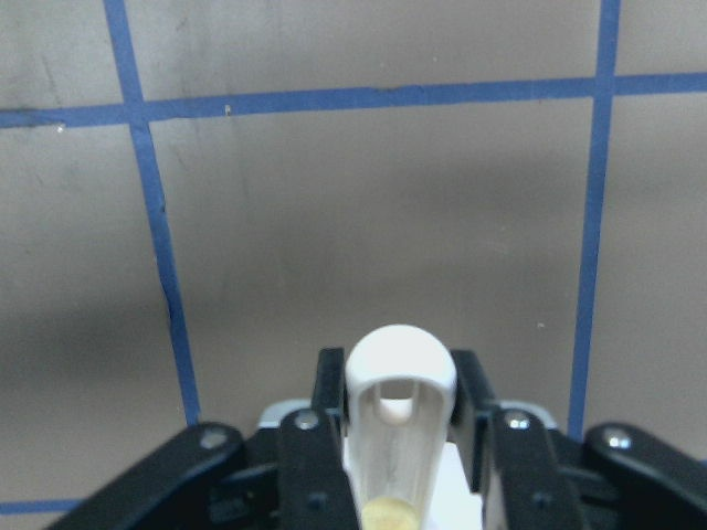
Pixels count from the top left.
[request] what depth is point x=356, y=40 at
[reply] 25.1cm
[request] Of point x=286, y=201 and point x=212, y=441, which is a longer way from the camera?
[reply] point x=286, y=201
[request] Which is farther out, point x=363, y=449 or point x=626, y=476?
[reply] point x=363, y=449
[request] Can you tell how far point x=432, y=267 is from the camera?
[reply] 28.5cm
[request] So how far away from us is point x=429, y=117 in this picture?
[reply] 26.2cm
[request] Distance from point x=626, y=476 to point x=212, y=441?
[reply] 8.0cm
